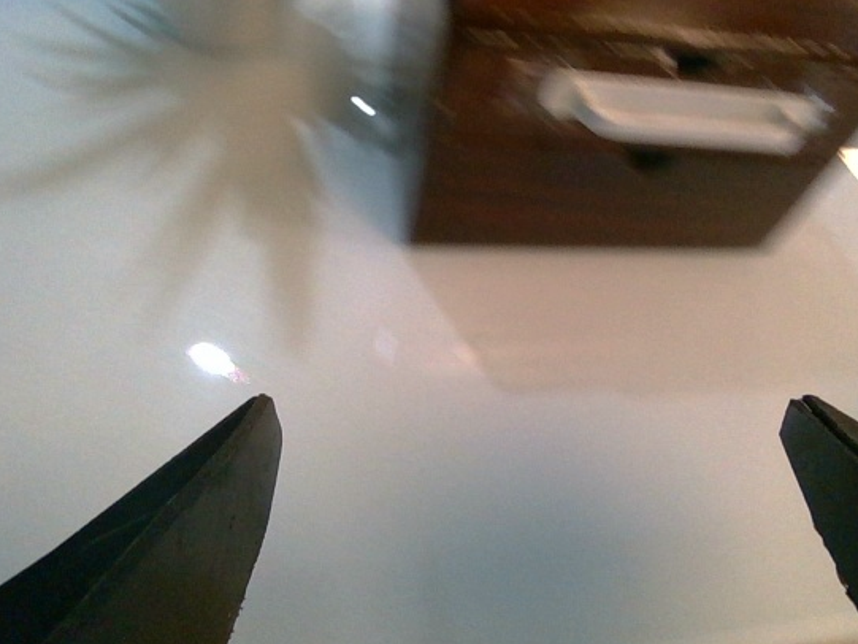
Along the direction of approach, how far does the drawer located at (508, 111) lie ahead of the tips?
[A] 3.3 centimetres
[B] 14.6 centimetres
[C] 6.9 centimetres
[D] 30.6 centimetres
D
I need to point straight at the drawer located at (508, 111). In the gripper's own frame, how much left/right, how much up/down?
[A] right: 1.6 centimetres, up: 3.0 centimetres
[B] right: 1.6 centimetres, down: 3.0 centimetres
B
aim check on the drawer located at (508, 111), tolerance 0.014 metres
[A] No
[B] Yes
A
